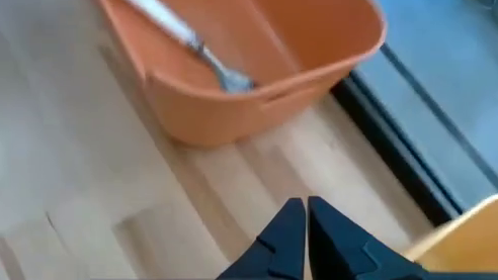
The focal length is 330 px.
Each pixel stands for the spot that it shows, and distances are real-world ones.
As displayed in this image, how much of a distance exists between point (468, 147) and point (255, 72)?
1.699 meters

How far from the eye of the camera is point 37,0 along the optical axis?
0.772 ft

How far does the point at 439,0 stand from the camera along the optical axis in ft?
6.956

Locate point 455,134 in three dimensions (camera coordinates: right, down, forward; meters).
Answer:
(1.043, -0.032, 1.576)

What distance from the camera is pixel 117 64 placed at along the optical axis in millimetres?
229

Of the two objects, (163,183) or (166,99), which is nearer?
(166,99)

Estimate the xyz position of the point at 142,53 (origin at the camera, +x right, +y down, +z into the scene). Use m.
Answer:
(-0.073, -0.059, 0.234)

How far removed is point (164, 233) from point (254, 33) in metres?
0.171

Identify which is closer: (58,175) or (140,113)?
(58,175)

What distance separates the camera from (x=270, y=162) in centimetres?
22.4

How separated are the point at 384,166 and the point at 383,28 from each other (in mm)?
106

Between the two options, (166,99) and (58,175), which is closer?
(166,99)

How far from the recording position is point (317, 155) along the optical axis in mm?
237

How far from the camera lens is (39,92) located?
0.676 ft

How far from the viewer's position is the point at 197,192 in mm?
202

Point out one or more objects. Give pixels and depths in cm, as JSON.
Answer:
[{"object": "white-handled fork", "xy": [169, 28], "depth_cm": 23.9}]

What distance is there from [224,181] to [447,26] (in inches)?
91.35

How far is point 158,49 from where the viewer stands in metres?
0.239
